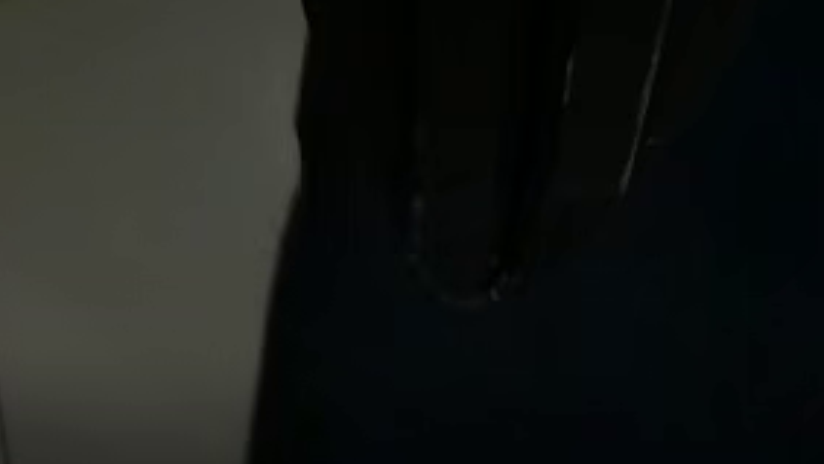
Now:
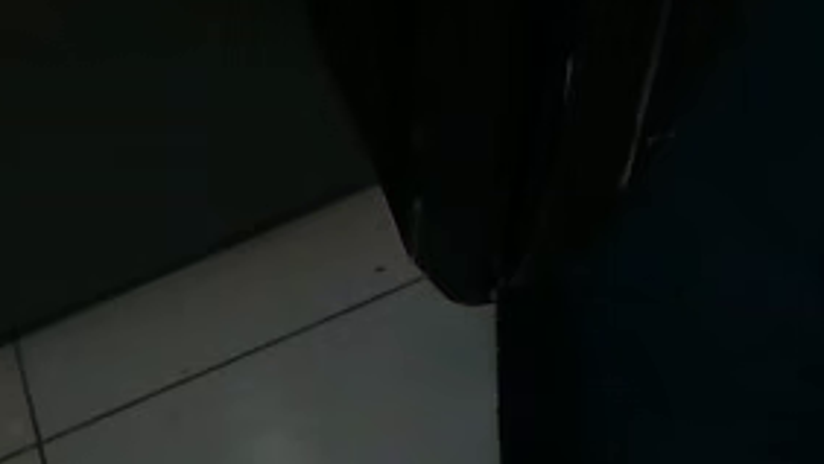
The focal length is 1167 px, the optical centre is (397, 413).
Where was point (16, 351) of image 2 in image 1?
out of view
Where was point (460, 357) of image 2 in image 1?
out of view
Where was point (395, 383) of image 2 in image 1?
out of view
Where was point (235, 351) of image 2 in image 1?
out of view
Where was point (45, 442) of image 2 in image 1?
out of view
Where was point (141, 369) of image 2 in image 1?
out of view
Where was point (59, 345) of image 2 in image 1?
out of view
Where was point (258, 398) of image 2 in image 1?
out of view
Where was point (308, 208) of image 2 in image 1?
out of view
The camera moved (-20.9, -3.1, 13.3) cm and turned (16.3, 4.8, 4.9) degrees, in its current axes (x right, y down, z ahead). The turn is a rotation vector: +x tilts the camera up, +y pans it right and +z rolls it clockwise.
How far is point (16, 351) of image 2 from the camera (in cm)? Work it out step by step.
Same point in image 1: out of view, so can't triangulate
Estimated depth ≈ 82.3 cm
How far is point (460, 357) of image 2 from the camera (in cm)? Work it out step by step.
Same point in image 1: out of view, so can't triangulate
Estimated depth ≈ 75.0 cm
